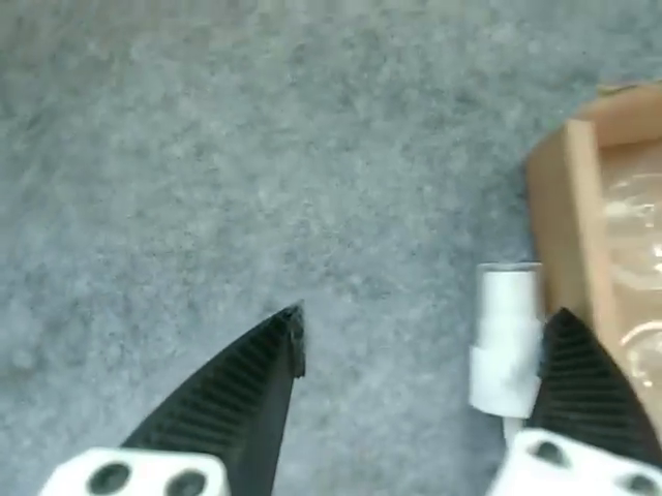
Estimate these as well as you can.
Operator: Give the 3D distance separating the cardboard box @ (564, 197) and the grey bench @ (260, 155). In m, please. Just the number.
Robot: 0.088
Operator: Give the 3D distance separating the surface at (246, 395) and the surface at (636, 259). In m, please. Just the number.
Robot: 0.114
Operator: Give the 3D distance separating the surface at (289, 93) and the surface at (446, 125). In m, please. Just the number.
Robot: 0.050
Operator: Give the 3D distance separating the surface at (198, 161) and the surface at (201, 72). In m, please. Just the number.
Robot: 0.028
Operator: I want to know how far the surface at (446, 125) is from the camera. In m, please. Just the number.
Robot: 0.142
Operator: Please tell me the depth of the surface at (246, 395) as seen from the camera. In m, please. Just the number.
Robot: 0.097
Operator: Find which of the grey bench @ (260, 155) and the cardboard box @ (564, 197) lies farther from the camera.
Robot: grey bench
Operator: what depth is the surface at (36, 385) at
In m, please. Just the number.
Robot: 0.158
